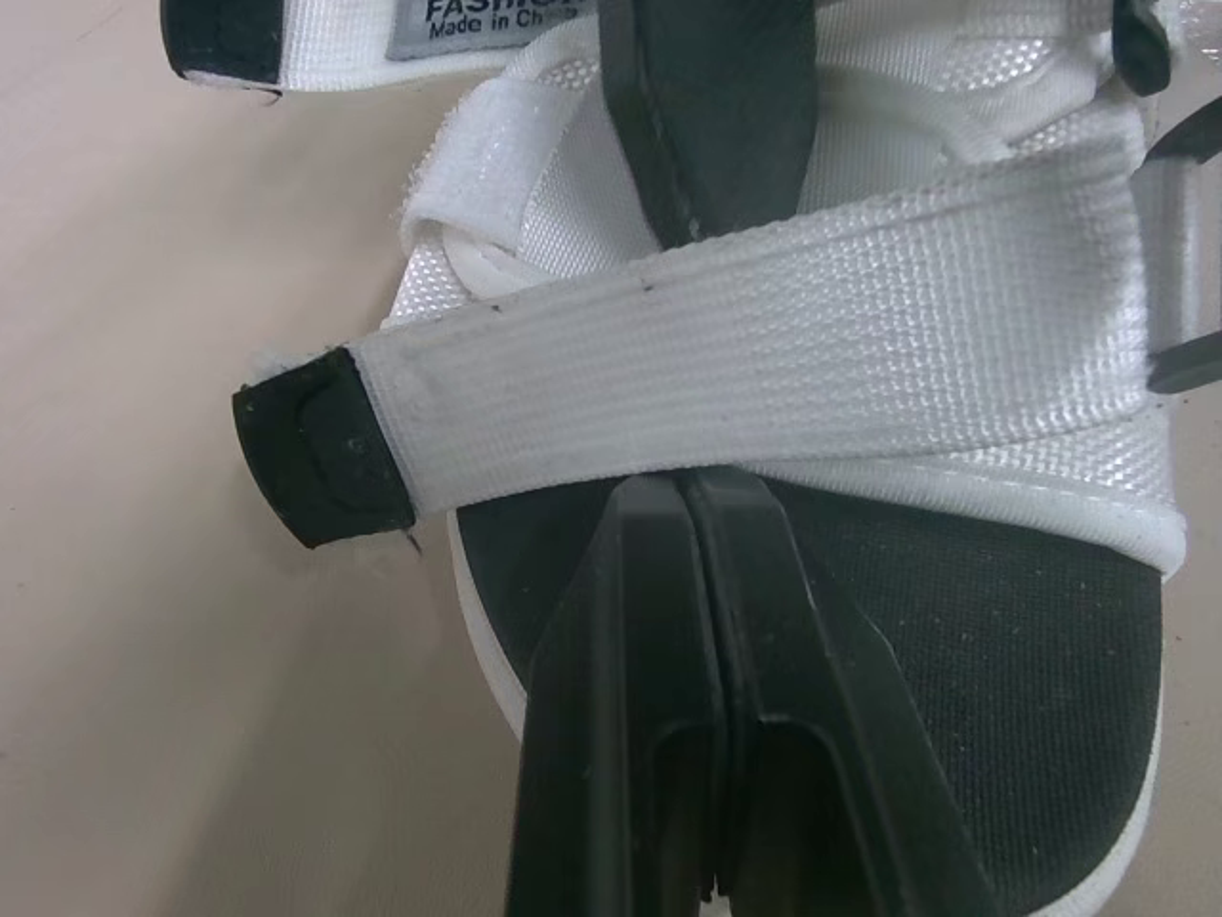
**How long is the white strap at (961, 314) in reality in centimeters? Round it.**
About 8 cm.

